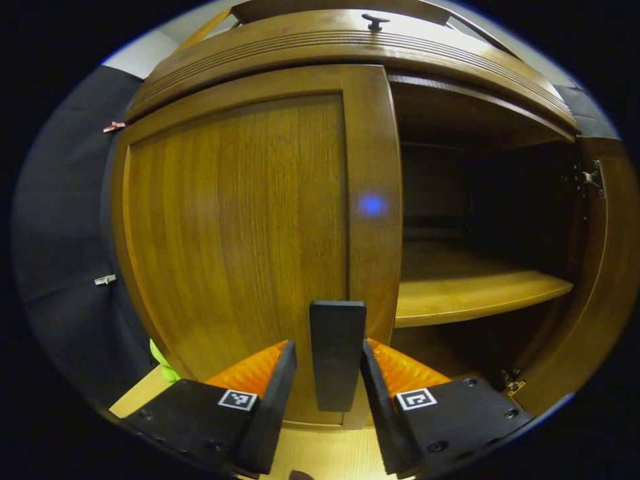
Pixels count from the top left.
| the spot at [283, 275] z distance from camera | 14.4 centimeters. |
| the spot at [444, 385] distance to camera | 5.8 centimeters. |
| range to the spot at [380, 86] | 10.5 centimeters. |
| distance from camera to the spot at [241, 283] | 15.0 centimeters. |
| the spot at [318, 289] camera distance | 14.3 centimeters. |
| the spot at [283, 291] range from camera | 14.7 centimeters. |
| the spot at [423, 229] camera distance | 45.8 centimeters. |
